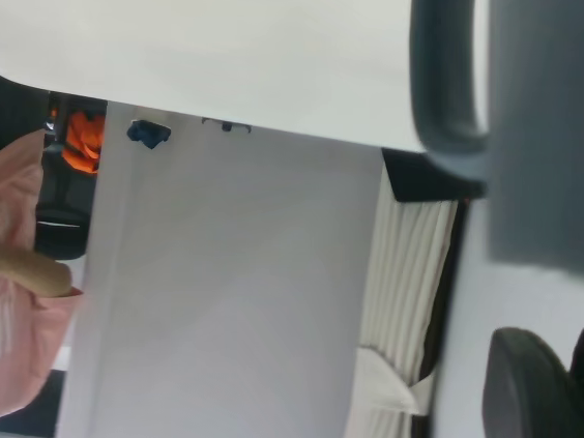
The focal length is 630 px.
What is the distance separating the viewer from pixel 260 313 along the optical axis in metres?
1.480

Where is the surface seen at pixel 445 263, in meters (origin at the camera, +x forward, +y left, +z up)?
(1.194, -0.291, -0.085)

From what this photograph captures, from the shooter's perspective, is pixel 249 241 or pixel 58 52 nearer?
pixel 58 52

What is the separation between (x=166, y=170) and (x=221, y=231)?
190 millimetres

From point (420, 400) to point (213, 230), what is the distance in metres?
0.600

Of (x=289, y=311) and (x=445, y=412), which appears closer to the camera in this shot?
(x=445, y=412)

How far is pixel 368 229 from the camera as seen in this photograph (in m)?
1.469

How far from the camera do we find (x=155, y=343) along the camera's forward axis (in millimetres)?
1485

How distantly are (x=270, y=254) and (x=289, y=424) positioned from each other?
0.400 metres

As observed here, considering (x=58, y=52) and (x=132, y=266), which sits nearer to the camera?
(x=58, y=52)

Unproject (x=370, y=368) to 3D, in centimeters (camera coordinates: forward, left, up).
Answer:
(131.9, -16.4, -31.3)

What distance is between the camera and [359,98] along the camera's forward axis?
0.445m

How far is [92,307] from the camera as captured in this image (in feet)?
4.888

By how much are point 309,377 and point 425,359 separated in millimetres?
351

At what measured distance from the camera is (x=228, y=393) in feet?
4.861

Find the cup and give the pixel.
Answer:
(562, 120)

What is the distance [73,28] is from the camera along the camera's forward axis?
389 millimetres

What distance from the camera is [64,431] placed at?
1490 millimetres
